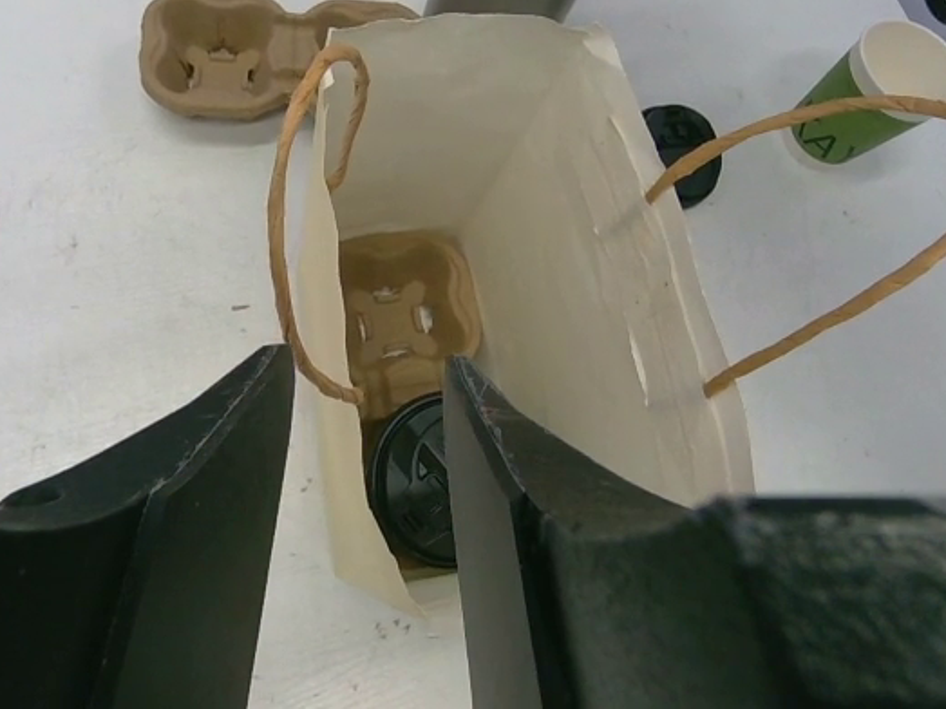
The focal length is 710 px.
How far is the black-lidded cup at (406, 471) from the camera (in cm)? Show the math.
True size ≈ 7.9 cm
Opposite edges: (401, 409), (415, 565)
Apparent size = √((415 − 401)² + (565 − 409)²) = 157 px
Distance from the camera = focal length × true size ÷ apparent size = 710 × 7.9 ÷ 157 = 35.7 cm
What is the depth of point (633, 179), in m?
0.280
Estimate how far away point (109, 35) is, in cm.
55.6
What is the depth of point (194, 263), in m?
0.506
